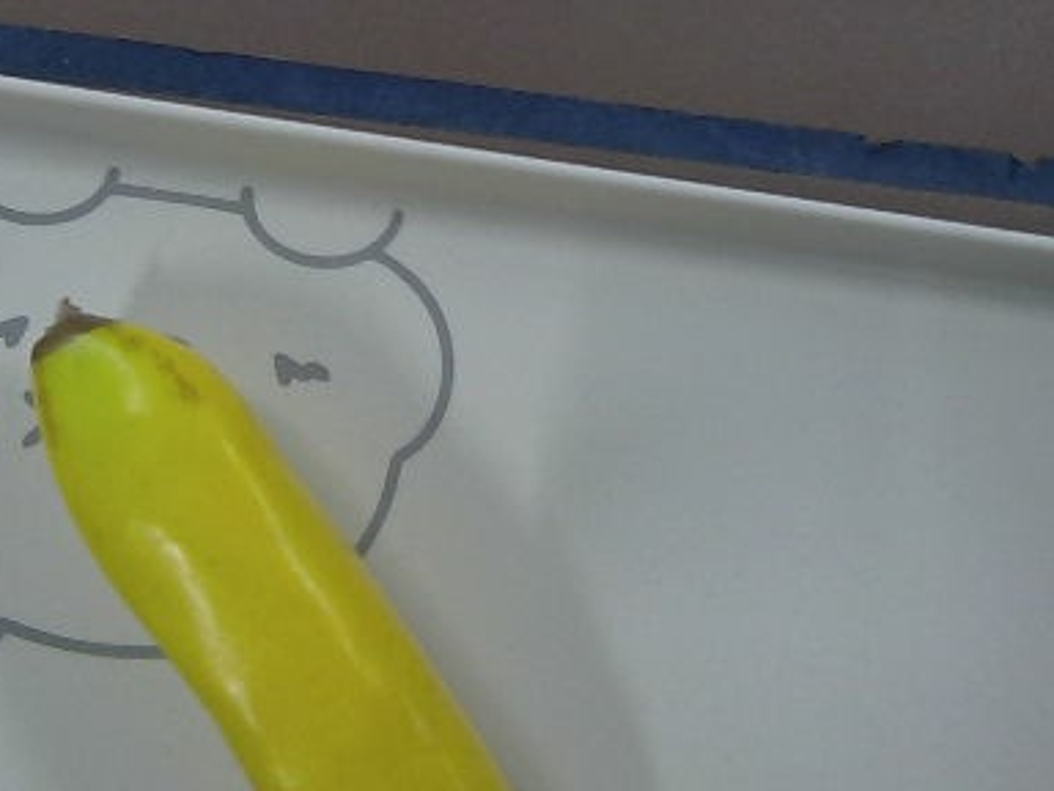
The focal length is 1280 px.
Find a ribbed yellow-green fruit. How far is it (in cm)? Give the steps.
Position in the image: (377, 781)
Edges: (180, 667), (357, 557)
Size in the image = √((357 − 180)² + (667 − 557)²) = 208 px
Actual size ≈ 3.3 cm
Depth = focal length × actual size ÷ size in the image = 1280 × 3.3 ÷ 208 = 20.3 cm
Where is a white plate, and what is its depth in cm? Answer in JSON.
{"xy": [827, 542], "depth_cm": 24.1}
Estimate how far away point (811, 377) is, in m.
0.245
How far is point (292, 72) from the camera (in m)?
0.249
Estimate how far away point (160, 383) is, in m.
0.209
